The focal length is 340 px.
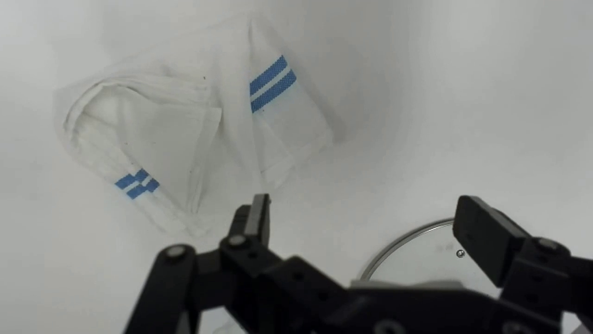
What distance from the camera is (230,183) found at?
13.19 inches

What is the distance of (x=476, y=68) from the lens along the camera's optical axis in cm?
31.7

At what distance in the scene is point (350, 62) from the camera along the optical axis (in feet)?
1.00

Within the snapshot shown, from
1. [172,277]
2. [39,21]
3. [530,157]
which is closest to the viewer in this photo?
[172,277]

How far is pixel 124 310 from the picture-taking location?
0.42 meters

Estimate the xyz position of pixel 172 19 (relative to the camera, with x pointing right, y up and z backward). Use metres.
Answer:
(-0.103, 0.123, -0.280)

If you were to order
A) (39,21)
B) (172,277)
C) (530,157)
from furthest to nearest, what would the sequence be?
(530,157) → (39,21) → (172,277)

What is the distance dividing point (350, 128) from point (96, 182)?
0.850 ft

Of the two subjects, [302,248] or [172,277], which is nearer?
[172,277]

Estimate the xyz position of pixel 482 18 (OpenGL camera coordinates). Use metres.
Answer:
(0.162, 0.131, -0.298)

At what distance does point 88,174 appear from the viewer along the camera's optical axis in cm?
33.6

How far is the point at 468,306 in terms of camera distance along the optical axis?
0.09m

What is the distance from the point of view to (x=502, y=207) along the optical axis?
39.1 centimetres

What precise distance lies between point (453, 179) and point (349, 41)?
189 mm

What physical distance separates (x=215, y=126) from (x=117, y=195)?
0.442 feet

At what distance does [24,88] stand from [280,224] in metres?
0.27

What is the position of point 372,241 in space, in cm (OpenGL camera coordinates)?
(8.9, -8.6, -40.0)

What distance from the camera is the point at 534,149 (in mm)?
360

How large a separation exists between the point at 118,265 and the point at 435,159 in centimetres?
37.0

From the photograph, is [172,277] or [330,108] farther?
[330,108]

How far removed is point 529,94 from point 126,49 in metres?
0.38

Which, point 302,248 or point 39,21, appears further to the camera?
point 302,248

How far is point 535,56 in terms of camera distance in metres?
0.32
